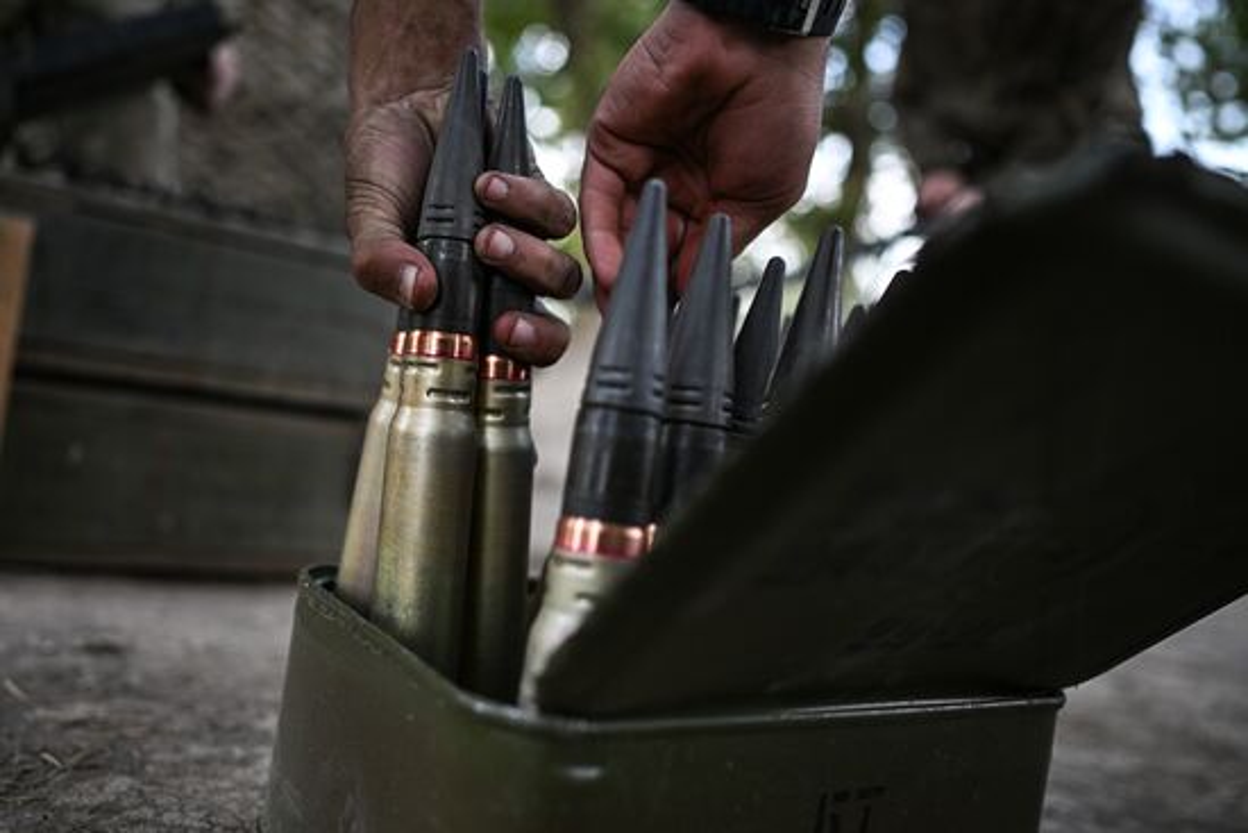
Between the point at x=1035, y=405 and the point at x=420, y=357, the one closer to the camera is the point at x=1035, y=405.
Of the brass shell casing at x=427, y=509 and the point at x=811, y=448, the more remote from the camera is the brass shell casing at x=427, y=509.
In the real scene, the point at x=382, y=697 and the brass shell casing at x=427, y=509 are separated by 77 millimetres, point to point.
